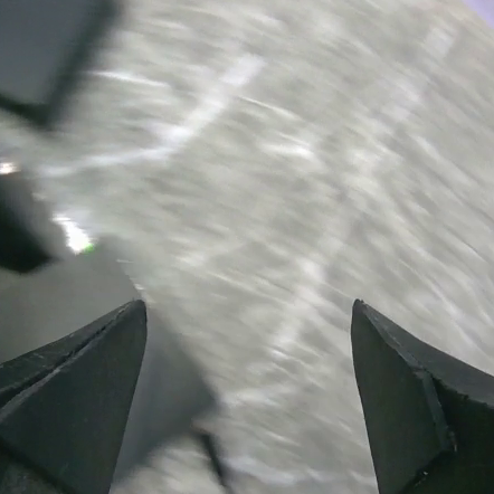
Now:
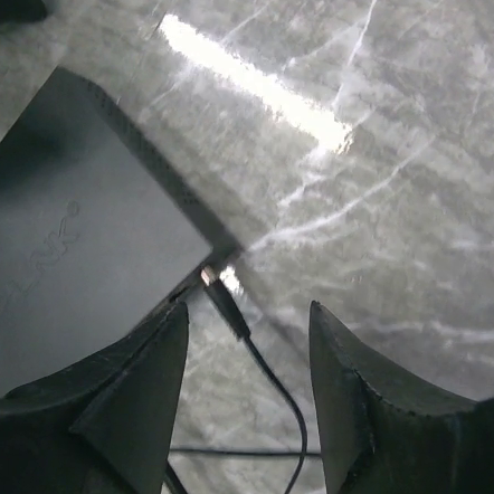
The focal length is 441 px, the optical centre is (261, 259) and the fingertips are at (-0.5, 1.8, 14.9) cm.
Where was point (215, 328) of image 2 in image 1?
[185, 476]
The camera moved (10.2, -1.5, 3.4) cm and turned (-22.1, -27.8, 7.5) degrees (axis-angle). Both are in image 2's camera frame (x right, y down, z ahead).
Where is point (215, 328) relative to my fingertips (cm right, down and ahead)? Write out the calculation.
Match in image 1: (185, 476)
Lens distortion: small
Without the rotation = (185, 476) rotated by (22.1, 27.8, -7.5) degrees = (420, 287)
Parallax in x = 420 - 215 = 205 px
Pixels from centre = 420 - 261 = 159 px
Depth = (focal length * move right - pixels from centre * move ahead) / parallax = (441 * 10.2 - 159 * 3.4) / 205 = (4498.2 - 540.6) / 205 = 3957.6 / 205 = 19.3 cm
Right of the camera = (x - centre x) * depth / focal length = (215 - 261) * 19.3 / 441 = -2.0 cm
Down from the camera = (y - centre y) * depth / focal length = (328 - 259) * 19.3 / 441 = 3.0 cm
From the fingertips = (right, down, depth) - fingertips = (-2.0, 3.0, 19.3) - (-0.5, 1.8, 14.9) = (-1.5, 1.2, 4.4) cm
Between the fingers? no
